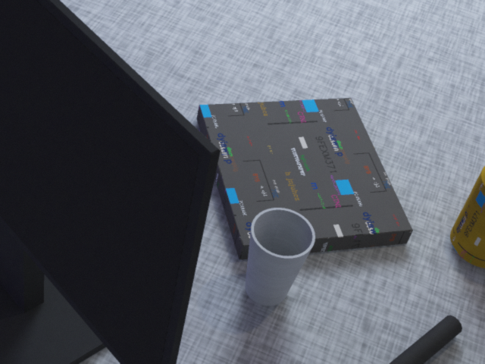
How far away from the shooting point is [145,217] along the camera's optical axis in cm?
66.9

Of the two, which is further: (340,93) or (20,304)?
(340,93)

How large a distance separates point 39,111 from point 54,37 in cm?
9.0

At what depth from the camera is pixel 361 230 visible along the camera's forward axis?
1.14 metres

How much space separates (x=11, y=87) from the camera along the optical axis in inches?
29.68

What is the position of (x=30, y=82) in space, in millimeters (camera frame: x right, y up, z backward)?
(-167, 78, -722)

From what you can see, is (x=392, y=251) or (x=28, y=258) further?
(x=392, y=251)

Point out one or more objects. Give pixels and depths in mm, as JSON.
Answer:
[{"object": "cup", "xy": [280, 240], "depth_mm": 1067}]

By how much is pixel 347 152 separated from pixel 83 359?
0.46 meters

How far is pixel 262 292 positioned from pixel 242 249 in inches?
2.72

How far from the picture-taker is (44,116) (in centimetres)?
72.9

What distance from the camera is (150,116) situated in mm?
604

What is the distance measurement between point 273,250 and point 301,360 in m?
0.13

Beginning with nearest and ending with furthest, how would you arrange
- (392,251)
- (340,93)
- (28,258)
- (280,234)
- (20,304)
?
(28,258)
(20,304)
(280,234)
(392,251)
(340,93)

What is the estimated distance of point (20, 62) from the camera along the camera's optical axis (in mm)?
722

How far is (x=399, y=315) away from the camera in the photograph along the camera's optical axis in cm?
109.6

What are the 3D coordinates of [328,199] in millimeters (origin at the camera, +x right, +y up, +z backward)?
(110, -23, -1167)

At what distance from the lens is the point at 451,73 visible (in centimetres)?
143.7
